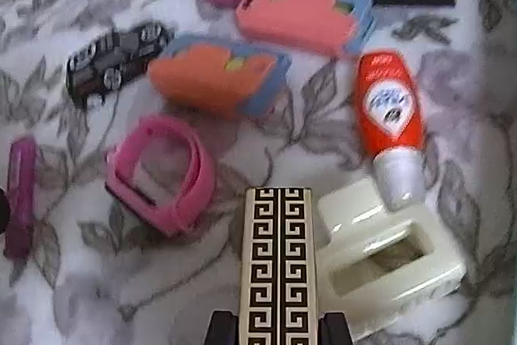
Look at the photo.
depth at the orange-red bottle at 387,98 = 20 centimeters
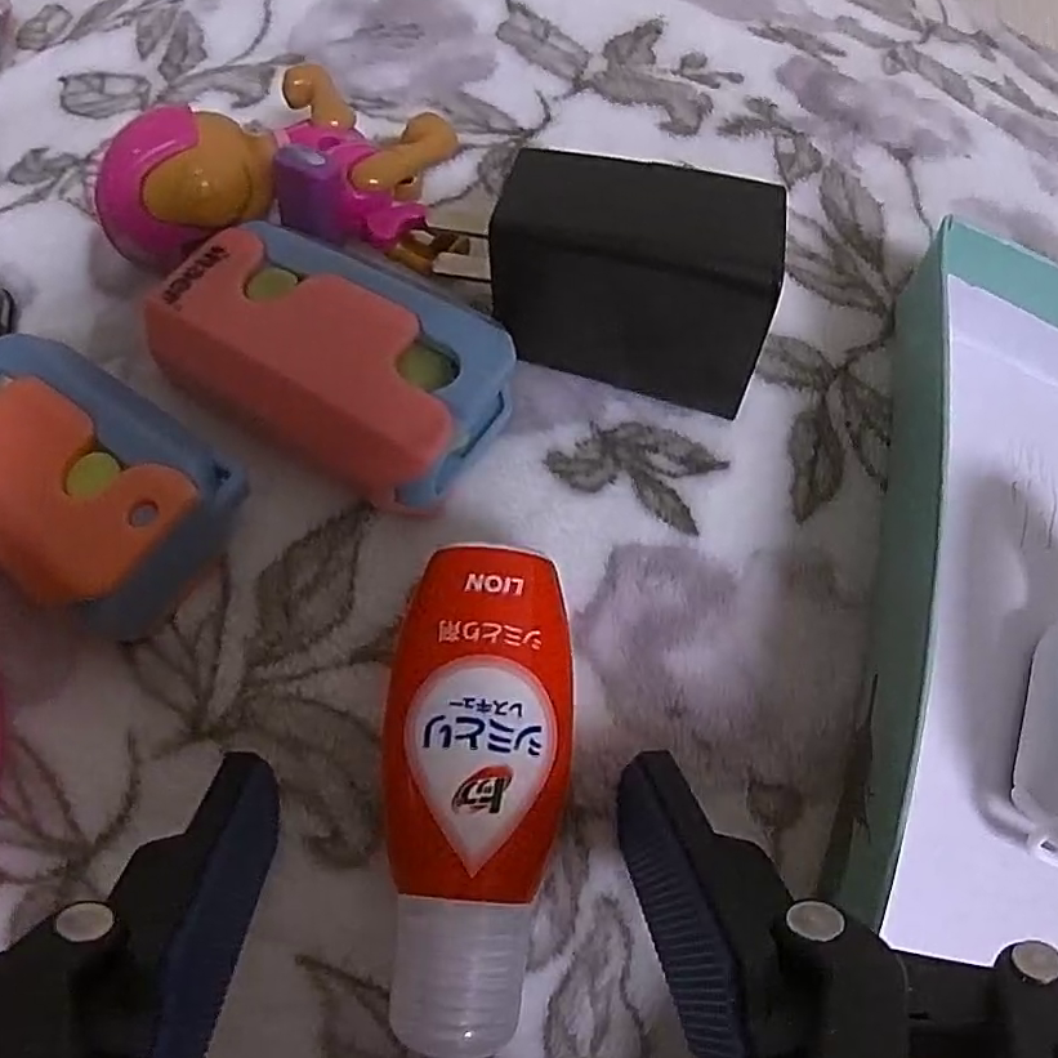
depth at the black box at 629,272 = 12 centimeters
